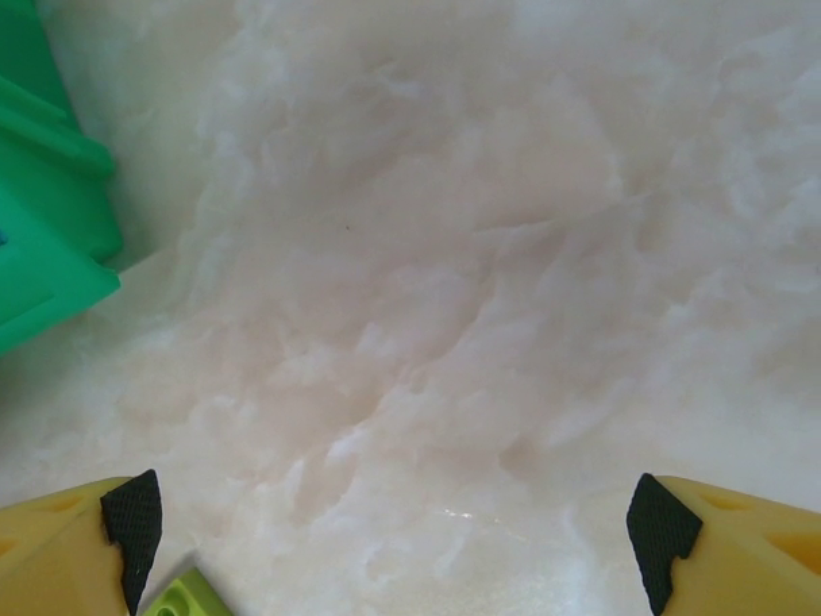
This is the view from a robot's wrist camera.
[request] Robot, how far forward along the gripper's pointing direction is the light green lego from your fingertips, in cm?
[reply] Projected onto the approach axis, the distance from the fingertips to the light green lego comes to 4.3 centimeters.
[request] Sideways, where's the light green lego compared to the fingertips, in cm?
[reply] Measured left/right from the fingertips, the light green lego sits 6.5 centimeters to the left.
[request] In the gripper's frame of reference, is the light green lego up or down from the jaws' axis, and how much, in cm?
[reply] Viewed through the wrist-mounted camera, the light green lego is displaced vertically from the gripper's boresight by 8.8 centimeters down.
